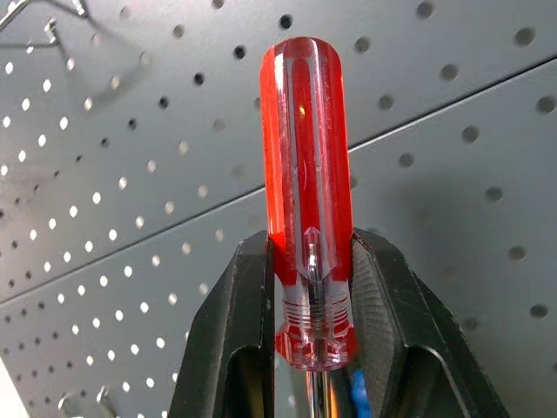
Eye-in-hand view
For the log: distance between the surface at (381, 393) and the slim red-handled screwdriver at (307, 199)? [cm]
4.8cm

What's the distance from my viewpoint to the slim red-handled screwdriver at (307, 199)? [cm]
9.2cm

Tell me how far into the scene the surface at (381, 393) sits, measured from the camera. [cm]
6.6cm

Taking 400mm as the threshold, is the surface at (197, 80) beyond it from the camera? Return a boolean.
false

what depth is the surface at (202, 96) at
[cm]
18.2cm

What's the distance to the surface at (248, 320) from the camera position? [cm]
6.4cm

